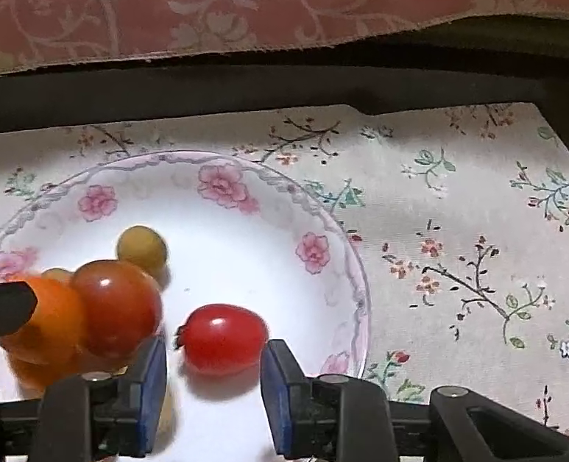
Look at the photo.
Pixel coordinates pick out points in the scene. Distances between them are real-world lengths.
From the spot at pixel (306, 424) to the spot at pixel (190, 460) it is 11.9 centimetres.
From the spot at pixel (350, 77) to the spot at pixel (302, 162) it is 5.4 centimetres.
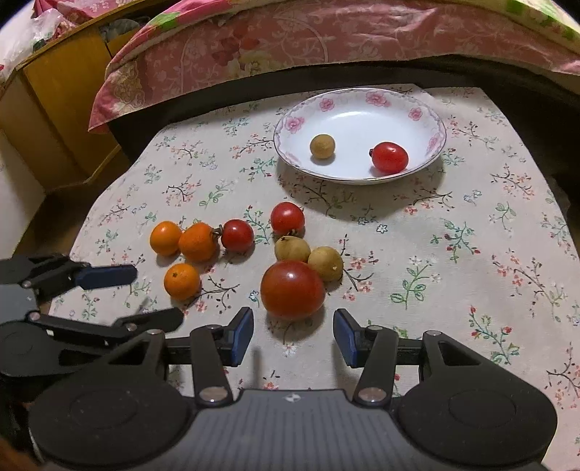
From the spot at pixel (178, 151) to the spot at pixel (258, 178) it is 17.1 centimetres.
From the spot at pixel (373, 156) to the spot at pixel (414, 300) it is 13.3 centimetres.
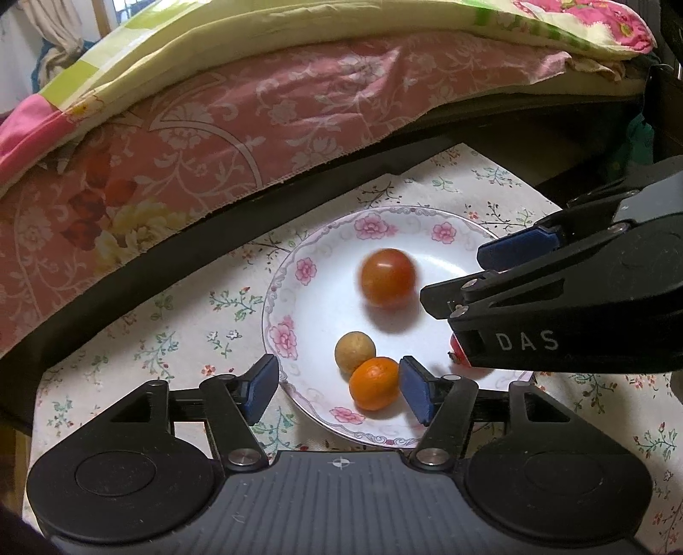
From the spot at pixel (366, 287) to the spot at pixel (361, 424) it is 8.6 centimetres.
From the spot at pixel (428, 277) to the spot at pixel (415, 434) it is 12.1 centimetres.
